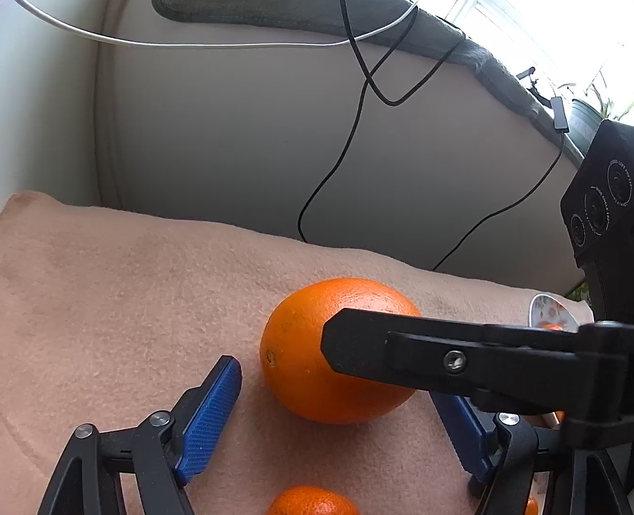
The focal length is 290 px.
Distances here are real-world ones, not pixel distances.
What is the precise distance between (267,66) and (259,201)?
154 mm

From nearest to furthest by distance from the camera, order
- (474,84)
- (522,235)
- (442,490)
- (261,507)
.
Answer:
1. (261,507)
2. (442,490)
3. (474,84)
4. (522,235)

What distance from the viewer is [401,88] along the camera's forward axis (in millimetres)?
241

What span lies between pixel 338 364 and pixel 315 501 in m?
0.06

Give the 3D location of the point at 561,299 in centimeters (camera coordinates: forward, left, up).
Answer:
(32.8, -37.6, -5.6)

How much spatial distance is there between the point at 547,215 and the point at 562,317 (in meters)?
0.26

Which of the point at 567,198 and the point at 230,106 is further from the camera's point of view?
the point at 230,106

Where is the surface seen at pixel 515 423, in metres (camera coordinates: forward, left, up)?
(0.058, -0.056, -0.046)

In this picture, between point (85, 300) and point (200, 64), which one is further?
point (200, 64)

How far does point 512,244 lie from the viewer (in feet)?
1.47

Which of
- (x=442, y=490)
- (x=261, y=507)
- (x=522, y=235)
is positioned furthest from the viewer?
(x=522, y=235)

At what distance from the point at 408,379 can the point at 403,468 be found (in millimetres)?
96

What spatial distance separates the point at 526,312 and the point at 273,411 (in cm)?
28.4

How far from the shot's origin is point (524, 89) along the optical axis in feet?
0.79

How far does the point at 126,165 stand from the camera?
10.55 inches

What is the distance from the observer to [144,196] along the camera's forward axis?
0.988 ft

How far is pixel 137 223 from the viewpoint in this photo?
0.15 metres

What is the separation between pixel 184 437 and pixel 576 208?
196 millimetres

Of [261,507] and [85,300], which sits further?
[85,300]

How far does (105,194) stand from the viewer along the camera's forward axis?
289 millimetres

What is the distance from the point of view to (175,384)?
0.11 meters

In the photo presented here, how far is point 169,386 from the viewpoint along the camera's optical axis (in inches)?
4.17

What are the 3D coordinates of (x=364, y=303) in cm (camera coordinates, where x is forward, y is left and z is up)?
(10.2, -1.7, -1.6)
